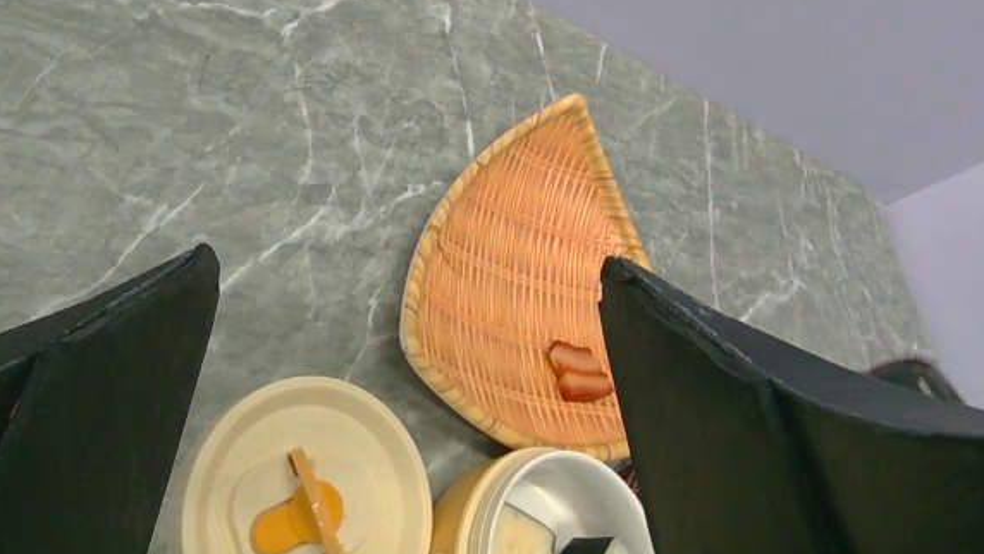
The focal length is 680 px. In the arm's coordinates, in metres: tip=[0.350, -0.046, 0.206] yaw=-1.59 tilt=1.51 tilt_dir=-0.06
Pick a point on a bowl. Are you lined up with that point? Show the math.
Bowl: at (566, 489)
Spot straight below the gripper: (169, 448)
Offset right in the picture ~ 0.188 m
Offset up in the picture ~ 0.000 m
Picture right, in the arm's axes = (cos(yaw), sin(yaw)) = (cos(-1.59), sin(-1.59)) = (-0.019, -1.000)
Picture up, in the arm's axes = (-sin(yaw), cos(yaw)) = (1.000, -0.019)
Move = offset right * picture right + offset up * picture up = 0.188 * (-0.019, -1.000) + 0.000 * (1.000, -0.019) = (-0.004, -0.188) m
New position = tip + move = (0.350, -0.046) + (-0.004, -0.188) = (0.346, -0.234) m
Distance to move = sqrt((-0.004)**2 + (-0.188)**2) = 0.188 m
Lined up (within 0.02 m)? 0.188 >= 0.02, so no
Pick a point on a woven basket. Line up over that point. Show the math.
Woven basket: at (516, 240)
Spot straight below the gripper: (169, 448)
Offset right in the picture ~ 0.182 m
Offset up in the picture ~ 0.154 m
Picture right, in the arm's axes = (cos(yaw), sin(yaw)) = (cos(-1.59), sin(-1.59)) = (-0.019, -1.000)
Picture up, in the arm's axes = (-sin(yaw), cos(yaw)) = (1.000, -0.019)
Move = offset right * picture right + offset up * picture up = 0.182 * (-0.019, -1.000) + 0.154 * (1.000, -0.019) = (0.151, -0.185) m
New position = tip + move = (0.350, -0.046) + (0.151, -0.185) = (0.501, -0.231) m
Distance to move = sqrt(0.151**2 + (-0.185)**2) = 0.239 m
Lined up before moving (within 0.02 m)? 0.239 >= 0.02, so no
